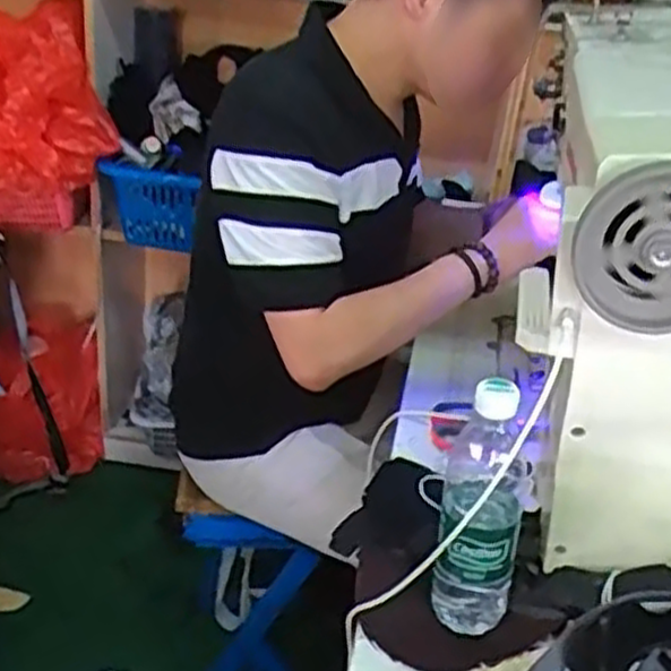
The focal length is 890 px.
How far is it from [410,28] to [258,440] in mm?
546

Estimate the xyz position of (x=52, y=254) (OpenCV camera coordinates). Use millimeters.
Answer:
(-552, -158, 1735)

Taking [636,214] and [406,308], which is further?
[406,308]

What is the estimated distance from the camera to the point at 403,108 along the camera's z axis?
1.18m

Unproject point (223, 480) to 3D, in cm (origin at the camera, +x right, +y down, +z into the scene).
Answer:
(-15.2, 19.7, 119.4)

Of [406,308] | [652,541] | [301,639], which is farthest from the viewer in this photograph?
[301,639]

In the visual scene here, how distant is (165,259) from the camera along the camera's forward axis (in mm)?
1797

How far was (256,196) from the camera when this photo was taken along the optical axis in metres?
0.99

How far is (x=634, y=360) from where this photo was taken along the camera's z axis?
68.8 cm

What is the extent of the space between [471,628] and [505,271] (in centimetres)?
46.6

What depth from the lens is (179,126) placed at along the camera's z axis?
1774 mm

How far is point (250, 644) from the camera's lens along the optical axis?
1.39 metres

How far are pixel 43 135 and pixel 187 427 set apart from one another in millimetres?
585

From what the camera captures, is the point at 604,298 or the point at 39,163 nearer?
the point at 604,298

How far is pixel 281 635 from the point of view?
1.39 meters

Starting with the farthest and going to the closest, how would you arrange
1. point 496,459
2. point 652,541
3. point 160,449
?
point 160,449 > point 652,541 > point 496,459

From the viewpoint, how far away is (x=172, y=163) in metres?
1.73

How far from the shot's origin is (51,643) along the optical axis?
158.5 cm

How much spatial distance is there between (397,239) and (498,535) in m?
0.60

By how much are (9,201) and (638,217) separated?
1.18 m

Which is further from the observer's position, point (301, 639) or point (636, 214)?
point (301, 639)

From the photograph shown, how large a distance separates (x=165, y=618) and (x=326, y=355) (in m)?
0.87

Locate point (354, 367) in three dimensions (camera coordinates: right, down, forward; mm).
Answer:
(22, 38, 1037)
